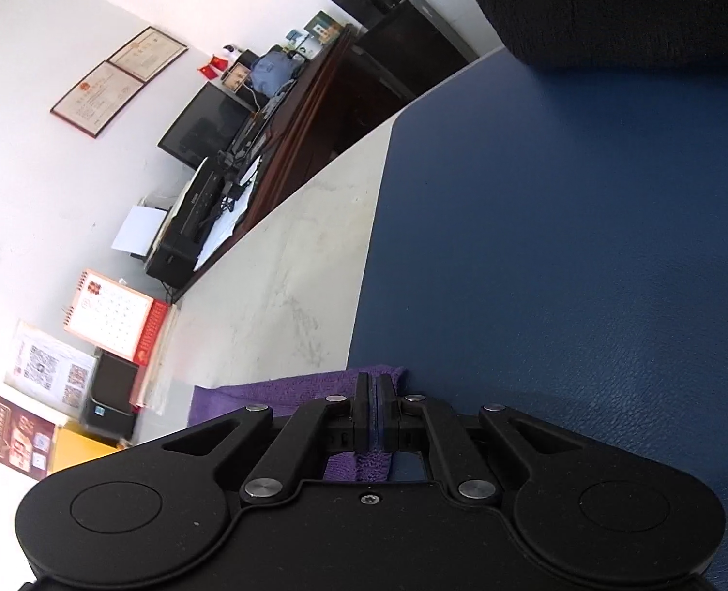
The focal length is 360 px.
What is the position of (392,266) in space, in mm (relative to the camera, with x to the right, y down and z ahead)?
(18, -18, 225)

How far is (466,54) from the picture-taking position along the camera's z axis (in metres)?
1.25

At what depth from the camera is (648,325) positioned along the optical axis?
0.320 feet

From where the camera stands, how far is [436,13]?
1.18 m

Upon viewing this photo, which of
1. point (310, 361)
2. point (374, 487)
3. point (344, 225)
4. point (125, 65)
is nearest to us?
point (374, 487)

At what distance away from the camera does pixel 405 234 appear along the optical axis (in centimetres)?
22.8

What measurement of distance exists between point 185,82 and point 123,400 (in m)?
1.54

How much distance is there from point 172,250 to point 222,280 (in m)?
0.47

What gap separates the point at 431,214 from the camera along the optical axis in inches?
8.56

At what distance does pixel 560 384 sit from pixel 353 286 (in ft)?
0.53

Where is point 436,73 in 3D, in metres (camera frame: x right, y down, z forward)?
(0.299, -0.932, 1.301)

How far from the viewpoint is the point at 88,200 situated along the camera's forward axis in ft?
3.51

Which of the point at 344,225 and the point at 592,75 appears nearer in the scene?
the point at 592,75

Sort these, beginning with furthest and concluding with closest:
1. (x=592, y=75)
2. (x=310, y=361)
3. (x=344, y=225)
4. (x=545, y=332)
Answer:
(x=344, y=225)
(x=310, y=361)
(x=592, y=75)
(x=545, y=332)

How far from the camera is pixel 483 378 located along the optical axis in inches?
5.67

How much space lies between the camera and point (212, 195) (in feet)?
3.34

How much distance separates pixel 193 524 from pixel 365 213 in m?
0.26

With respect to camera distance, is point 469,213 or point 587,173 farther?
point 469,213

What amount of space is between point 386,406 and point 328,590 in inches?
2.61

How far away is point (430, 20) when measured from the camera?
1.10 meters

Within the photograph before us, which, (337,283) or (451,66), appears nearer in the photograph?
(337,283)

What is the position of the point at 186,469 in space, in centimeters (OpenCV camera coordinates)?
(-3.4, 3.3, 5.8)

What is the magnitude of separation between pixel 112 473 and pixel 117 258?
4.547ft
